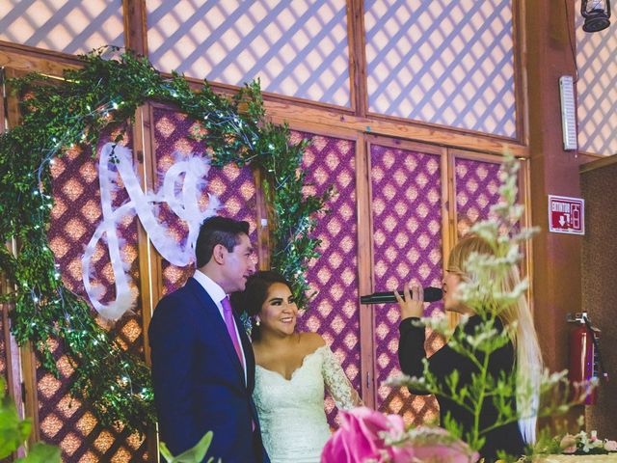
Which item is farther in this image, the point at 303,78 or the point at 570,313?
the point at 570,313

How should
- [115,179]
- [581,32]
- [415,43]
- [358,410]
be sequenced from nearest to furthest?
1. [358,410]
2. [115,179]
3. [415,43]
4. [581,32]

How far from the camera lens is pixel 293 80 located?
329 cm

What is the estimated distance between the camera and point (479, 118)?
4.06 meters

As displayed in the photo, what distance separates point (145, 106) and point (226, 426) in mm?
1442

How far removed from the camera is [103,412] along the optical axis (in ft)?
8.00

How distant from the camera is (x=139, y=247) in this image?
2.71 m

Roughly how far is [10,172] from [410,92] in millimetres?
2267

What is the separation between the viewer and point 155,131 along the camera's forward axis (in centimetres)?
281

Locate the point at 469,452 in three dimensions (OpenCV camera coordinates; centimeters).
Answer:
(14, 19, 55)

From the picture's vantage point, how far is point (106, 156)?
263 cm

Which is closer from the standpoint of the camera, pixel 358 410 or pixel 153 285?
pixel 358 410

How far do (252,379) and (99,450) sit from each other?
2.72 feet

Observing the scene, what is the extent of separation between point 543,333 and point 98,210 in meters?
2.87

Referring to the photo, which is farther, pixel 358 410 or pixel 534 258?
pixel 534 258

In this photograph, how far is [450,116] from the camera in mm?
3916

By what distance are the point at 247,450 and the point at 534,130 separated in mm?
3020

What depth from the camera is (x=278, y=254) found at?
2.96m

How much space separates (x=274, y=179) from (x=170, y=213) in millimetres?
528

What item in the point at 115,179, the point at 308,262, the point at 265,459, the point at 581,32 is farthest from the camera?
the point at 581,32

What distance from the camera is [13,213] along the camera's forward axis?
7.43 ft

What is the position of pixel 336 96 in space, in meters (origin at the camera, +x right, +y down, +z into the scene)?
(0.15, -0.71, 3.44)

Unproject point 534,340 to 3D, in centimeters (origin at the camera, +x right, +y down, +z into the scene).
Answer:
(53, 26, 152)
